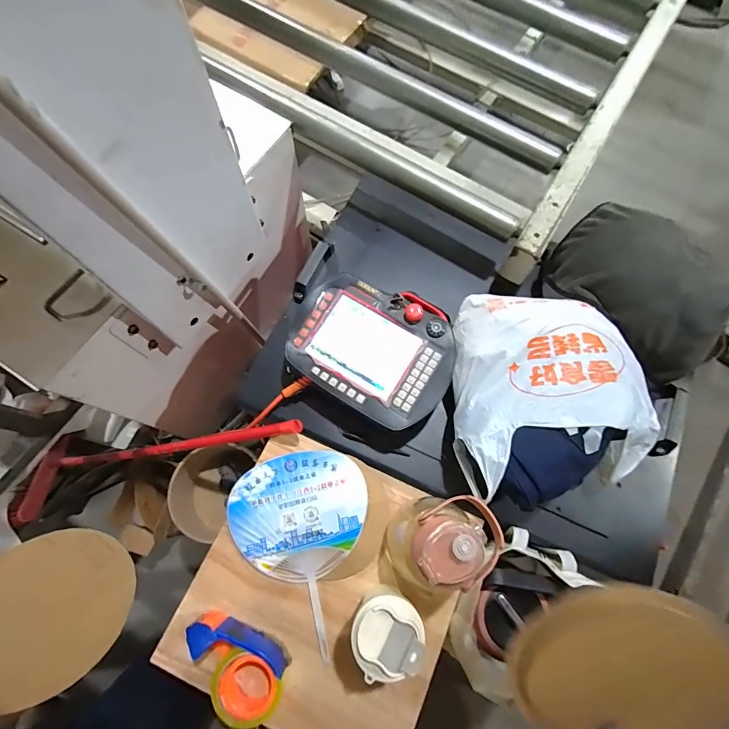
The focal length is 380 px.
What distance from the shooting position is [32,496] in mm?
1110

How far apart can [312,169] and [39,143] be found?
1.395 m

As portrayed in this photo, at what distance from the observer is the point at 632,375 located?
55.0cm

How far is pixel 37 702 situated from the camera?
1.506ft

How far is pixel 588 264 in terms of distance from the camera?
2.126 ft

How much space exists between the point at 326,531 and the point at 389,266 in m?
0.534

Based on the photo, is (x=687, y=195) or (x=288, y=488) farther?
(x=687, y=195)

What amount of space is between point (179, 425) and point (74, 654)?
0.607 metres

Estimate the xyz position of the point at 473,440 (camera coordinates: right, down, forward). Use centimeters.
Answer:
(16.0, 11.3, 54.9)

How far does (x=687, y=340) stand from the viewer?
2.098 ft

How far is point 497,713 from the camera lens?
97.5 cm

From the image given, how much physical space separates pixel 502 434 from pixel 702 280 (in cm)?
41.1

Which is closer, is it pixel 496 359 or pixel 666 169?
pixel 496 359

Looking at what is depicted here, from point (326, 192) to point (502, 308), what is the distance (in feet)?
4.284

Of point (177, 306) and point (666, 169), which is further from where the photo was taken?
point (666, 169)

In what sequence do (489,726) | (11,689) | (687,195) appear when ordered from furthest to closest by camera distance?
(687,195) → (489,726) → (11,689)

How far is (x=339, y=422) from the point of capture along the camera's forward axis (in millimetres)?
685

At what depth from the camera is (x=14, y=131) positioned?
1.173ft

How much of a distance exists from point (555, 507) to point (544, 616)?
313 millimetres

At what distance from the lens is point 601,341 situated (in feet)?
1.880

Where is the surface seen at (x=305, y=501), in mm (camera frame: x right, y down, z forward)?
(-99, 232, 632)

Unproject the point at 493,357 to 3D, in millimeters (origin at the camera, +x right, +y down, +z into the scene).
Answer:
(205, -9, 600)

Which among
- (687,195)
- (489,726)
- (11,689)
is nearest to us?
(11,689)
